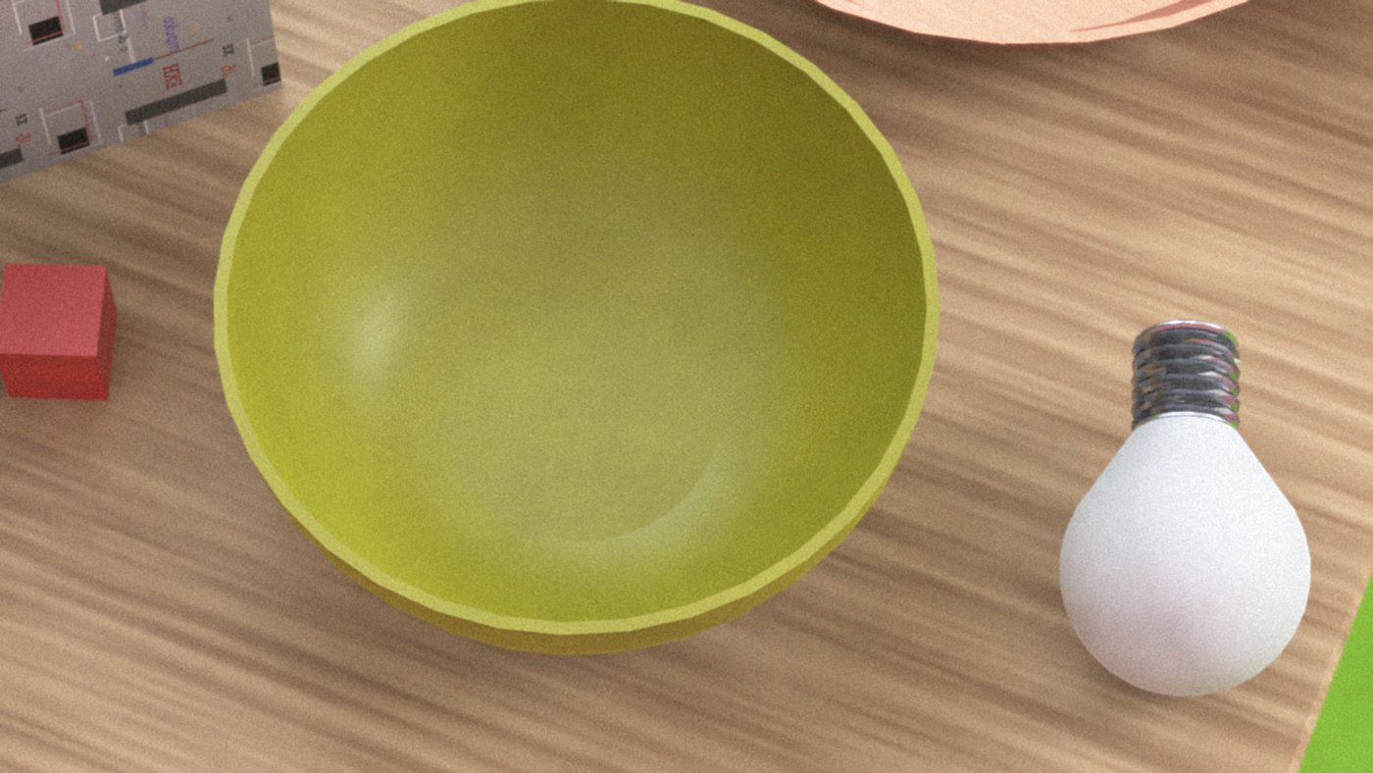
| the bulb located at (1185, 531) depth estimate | 98.0cm |
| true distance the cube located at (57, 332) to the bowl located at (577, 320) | 12.6cm |
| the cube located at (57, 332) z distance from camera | 103.8cm |
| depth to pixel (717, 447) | 104.8cm |
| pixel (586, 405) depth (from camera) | 105.3cm |
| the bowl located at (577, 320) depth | 106.3cm |
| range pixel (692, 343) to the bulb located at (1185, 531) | 14.4cm |
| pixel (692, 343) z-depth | 106.0cm |
